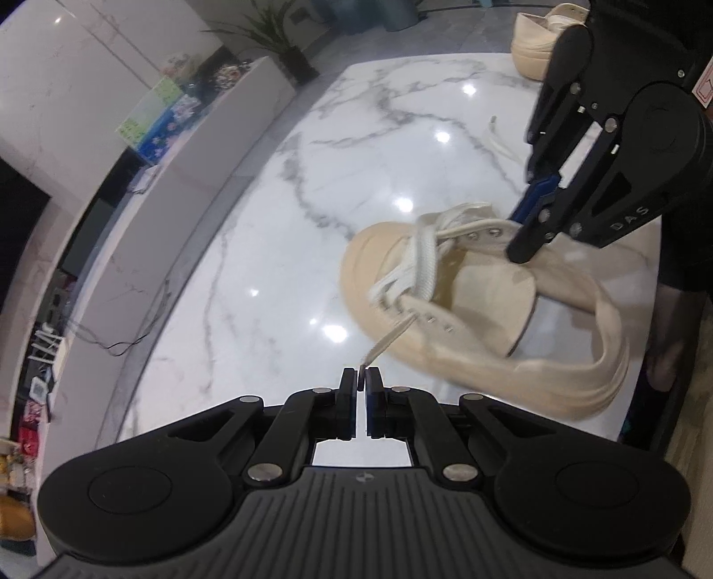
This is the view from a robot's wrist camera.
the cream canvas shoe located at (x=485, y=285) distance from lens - 225 millimeters
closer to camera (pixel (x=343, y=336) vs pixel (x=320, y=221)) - pixel (x=343, y=336)
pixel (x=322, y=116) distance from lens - 528 millimeters
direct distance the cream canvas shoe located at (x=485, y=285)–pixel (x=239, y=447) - 198 millimeters
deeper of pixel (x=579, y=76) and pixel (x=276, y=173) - pixel (x=276, y=173)
